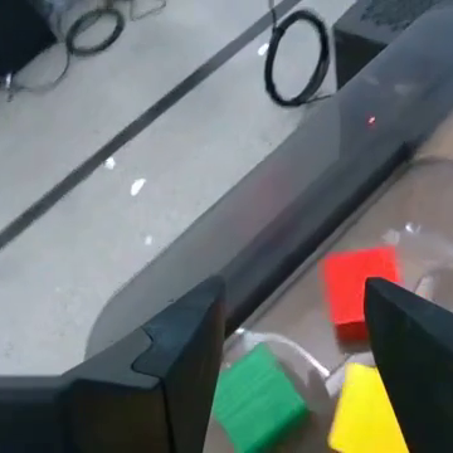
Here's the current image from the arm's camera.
**Suppose the yellow block at <366, 409> gets towed away from the green block at <257, 390>. Which side of the yellow block at <366, 409> is at the back, left or right?
1: left
2: right**
1: left

**If I push the yellow block at <366, 409> from its right side, will it move toward the centre or away from the centre of the photo?
1: toward the centre
2: away from the centre**
1: toward the centre

